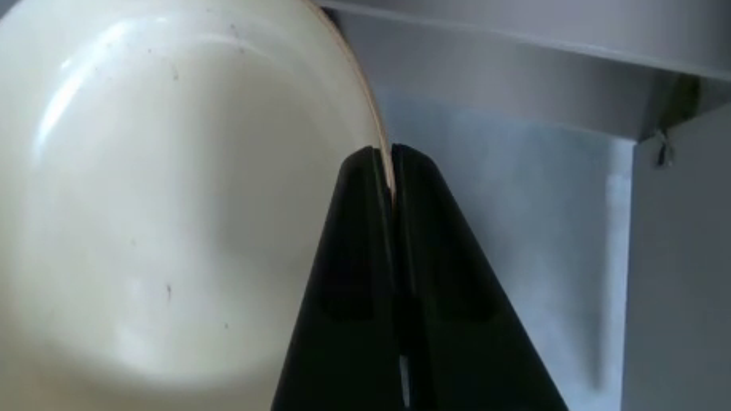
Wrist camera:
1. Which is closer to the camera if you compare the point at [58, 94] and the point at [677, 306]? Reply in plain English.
Of the point at [677, 306] and the point at [58, 94], the one nearer the lens is the point at [58, 94].
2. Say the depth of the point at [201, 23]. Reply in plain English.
Looking through the camera, the point at [201, 23] is about 16.6 cm away.
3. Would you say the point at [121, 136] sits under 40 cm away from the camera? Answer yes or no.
yes
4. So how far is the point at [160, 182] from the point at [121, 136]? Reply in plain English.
Straight-line distance, the point at [160, 182] to the point at [121, 136]: 2.2 cm.
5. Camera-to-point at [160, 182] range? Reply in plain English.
Looking through the camera, the point at [160, 182] is about 18.0 cm away.
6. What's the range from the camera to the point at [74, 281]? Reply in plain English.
From the lens, the point at [74, 281] is about 18.2 cm away.
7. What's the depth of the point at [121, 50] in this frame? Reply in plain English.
The range from the camera to the point at [121, 50] is 17.4 cm.
